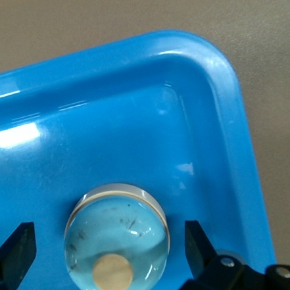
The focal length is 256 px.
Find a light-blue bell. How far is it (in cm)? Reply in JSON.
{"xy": [116, 237], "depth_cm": 12.9}
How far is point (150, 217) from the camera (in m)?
0.140
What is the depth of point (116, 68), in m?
0.127
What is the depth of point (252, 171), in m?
0.130
